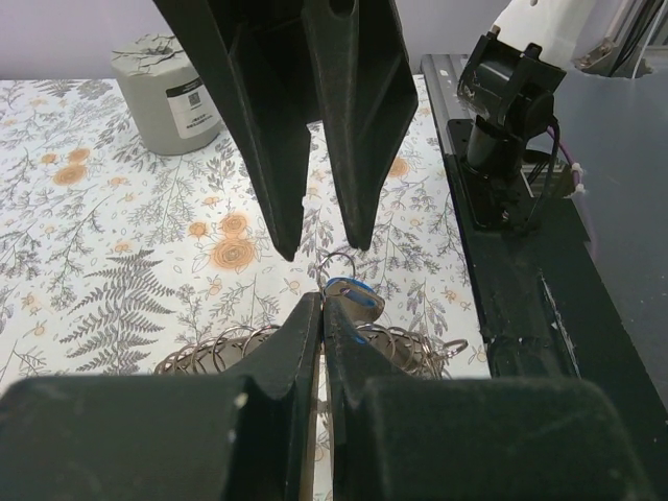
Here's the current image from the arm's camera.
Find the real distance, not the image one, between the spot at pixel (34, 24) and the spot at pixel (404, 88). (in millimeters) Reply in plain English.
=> The straight-line distance between the spot at pixel (34, 24) and the spot at pixel (404, 88) is 748mm.
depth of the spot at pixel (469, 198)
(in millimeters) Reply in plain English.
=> Seen from the camera, the spot at pixel (469, 198) lies at a depth of 454mm.
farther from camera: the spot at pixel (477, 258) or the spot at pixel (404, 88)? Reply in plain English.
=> Comparing the spot at pixel (477, 258) with the spot at pixel (404, 88), the object at greater depth is the spot at pixel (477, 258).
